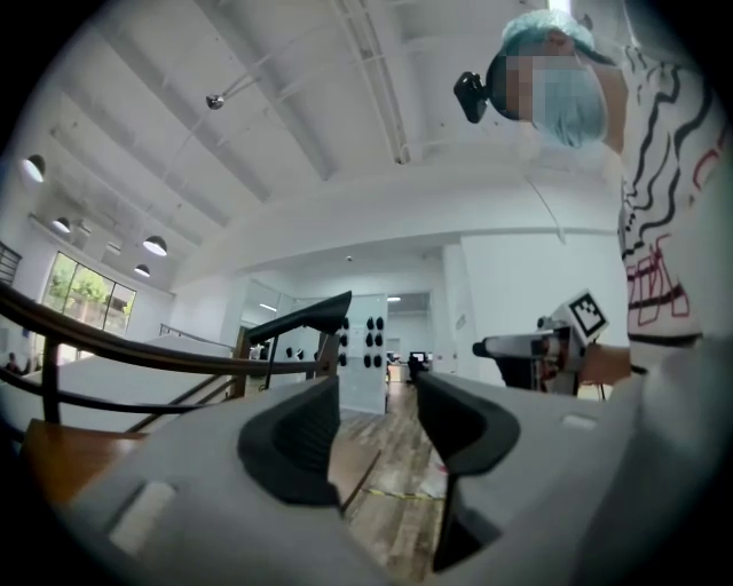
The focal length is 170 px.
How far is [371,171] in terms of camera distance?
234.9 centimetres

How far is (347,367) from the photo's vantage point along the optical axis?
11.359 ft

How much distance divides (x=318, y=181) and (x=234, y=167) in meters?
1.614

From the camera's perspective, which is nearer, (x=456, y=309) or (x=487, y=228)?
(x=487, y=228)

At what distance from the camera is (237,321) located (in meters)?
2.907

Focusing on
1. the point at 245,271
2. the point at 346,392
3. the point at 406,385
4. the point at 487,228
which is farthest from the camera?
the point at 406,385

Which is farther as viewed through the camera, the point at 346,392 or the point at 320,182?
the point at 346,392

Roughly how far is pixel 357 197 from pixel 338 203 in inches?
11.52

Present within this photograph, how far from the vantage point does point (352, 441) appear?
5.920 feet

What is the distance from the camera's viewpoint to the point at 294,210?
2592mm

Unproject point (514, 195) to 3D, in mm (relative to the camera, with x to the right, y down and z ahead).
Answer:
(1606, -1086, 1493)

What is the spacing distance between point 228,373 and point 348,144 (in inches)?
116.15

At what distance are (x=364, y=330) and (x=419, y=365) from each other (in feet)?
9.940

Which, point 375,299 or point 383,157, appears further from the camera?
point 375,299

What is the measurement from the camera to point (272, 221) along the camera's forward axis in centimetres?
272.0

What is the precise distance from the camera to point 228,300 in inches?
109.18

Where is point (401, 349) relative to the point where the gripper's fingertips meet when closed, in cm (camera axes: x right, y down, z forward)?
(90.4, 186.9, 529.3)

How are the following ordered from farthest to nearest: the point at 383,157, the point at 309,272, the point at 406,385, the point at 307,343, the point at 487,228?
the point at 406,385
the point at 309,272
the point at 307,343
the point at 383,157
the point at 487,228

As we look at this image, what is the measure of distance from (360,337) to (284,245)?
2.348 metres

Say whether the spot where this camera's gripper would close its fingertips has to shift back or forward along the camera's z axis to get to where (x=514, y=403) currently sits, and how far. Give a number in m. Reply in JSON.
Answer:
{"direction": "back", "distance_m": 0.063}

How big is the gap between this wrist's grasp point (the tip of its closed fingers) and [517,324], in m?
1.585

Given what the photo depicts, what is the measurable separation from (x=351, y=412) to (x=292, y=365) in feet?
8.977

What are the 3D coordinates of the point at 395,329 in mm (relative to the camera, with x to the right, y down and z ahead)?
(753, 1297, 5696)

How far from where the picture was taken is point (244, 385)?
187.2 centimetres

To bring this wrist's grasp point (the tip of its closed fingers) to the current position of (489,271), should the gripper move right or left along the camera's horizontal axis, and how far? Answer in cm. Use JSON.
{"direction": "right", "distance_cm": 103.0}

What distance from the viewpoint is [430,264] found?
3821 mm

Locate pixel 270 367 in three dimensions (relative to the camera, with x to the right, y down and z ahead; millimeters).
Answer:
(-277, 211, 407)
